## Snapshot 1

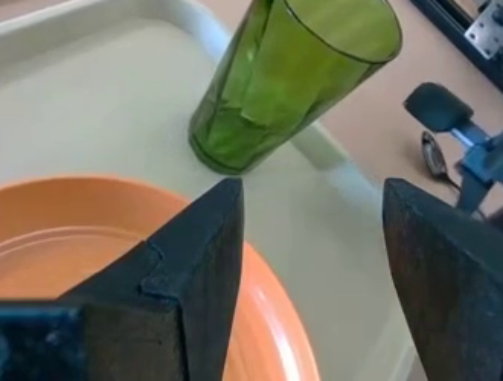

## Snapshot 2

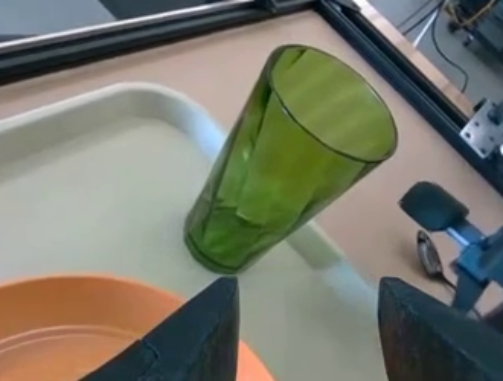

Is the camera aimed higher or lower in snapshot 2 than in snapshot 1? higher
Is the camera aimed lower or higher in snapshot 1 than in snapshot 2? lower
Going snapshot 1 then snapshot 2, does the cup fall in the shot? yes
